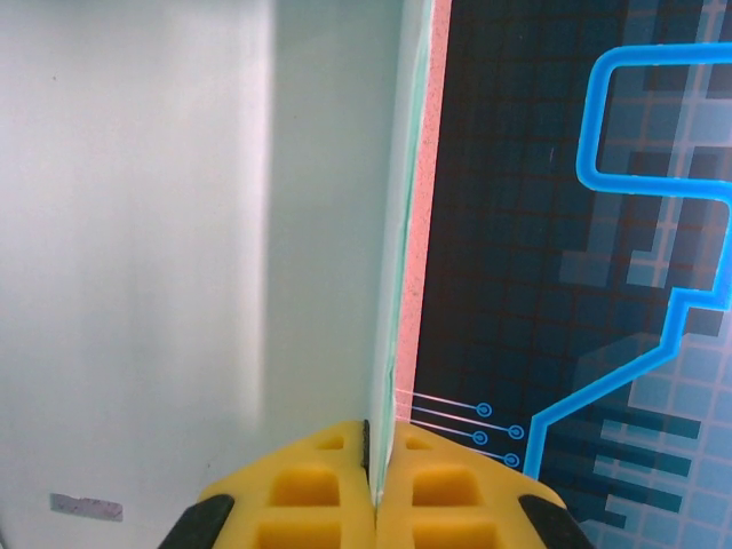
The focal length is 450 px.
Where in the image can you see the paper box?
(137, 229)

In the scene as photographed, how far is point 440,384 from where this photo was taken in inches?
21.13

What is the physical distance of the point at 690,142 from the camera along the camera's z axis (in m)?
0.407

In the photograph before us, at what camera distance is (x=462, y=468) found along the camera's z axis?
7.0 centimetres

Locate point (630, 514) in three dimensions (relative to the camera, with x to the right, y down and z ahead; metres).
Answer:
(0.287, 0.257, 0.484)

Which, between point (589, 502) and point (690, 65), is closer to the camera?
point (690, 65)

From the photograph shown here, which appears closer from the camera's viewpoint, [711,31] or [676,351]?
[711,31]

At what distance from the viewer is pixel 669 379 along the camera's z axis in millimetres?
448

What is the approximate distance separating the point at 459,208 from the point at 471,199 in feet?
0.054

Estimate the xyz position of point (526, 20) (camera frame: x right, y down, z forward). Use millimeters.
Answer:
(156, -255, 436)

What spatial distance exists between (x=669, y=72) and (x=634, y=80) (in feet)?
0.092

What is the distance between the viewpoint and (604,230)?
44.6 cm

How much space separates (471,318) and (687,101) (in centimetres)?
28.9

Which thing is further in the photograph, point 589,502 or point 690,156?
point 589,502

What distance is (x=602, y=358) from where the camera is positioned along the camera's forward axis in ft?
1.534

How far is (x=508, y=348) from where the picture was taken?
50.1 centimetres

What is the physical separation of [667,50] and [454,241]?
26.0cm

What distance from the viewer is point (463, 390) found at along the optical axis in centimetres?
52.8
